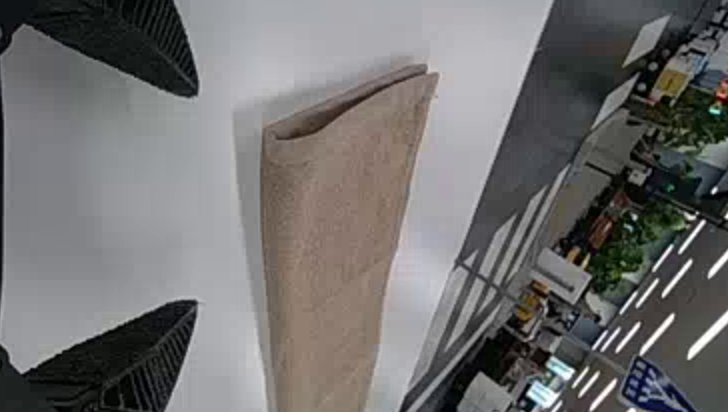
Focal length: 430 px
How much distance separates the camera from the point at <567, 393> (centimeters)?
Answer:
904.8 cm
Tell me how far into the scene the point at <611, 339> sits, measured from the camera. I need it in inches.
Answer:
401.5 in
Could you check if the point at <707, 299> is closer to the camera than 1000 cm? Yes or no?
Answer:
yes
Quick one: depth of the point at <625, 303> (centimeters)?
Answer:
1065.7 cm
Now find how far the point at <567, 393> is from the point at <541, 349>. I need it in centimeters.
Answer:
97.0 cm
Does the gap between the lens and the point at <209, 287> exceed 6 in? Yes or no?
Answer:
yes
